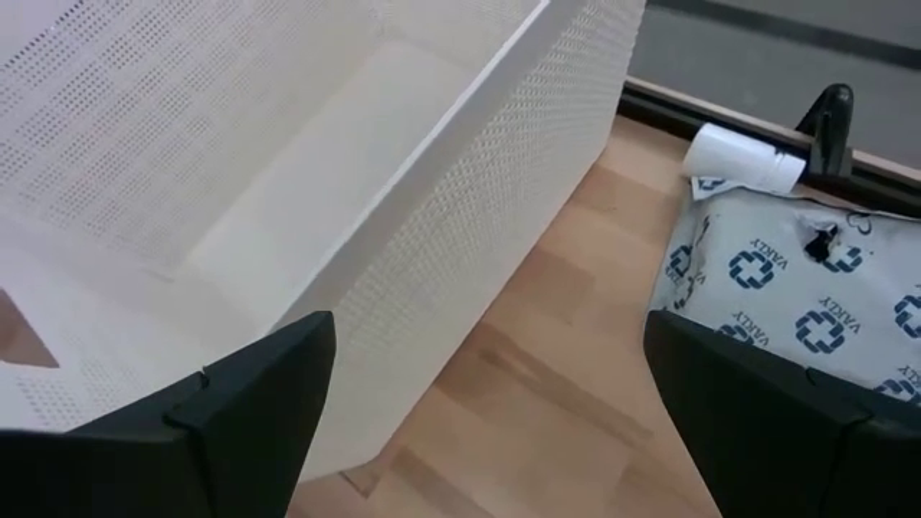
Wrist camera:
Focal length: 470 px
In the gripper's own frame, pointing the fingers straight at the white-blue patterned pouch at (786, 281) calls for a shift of 18.5 centimeters right and 5.3 centimeters down.
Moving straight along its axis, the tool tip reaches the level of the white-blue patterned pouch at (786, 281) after 16.0 centimeters.
